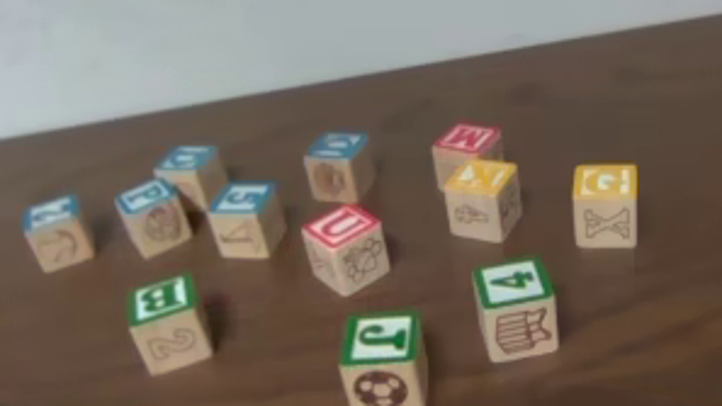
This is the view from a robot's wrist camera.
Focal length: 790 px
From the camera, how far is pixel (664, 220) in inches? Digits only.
15.3
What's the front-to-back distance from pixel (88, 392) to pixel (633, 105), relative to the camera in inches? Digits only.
4.8
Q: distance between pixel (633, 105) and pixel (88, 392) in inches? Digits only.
14.0
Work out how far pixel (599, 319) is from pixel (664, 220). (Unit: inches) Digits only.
3.2
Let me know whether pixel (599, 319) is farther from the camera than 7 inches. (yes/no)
Yes.
